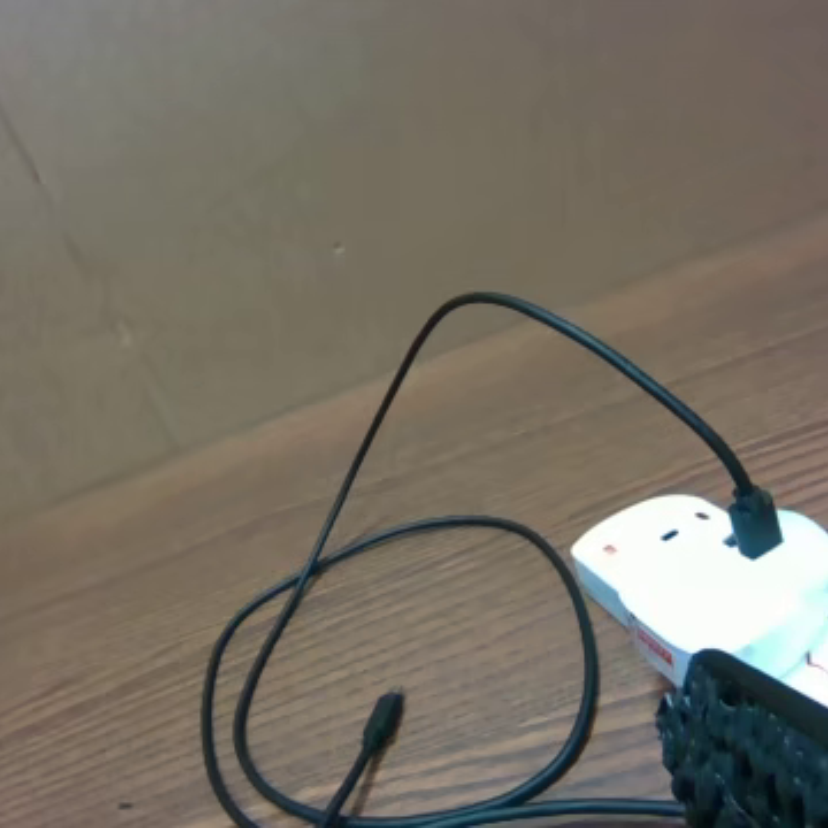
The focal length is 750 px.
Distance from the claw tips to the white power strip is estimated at 20 cm.
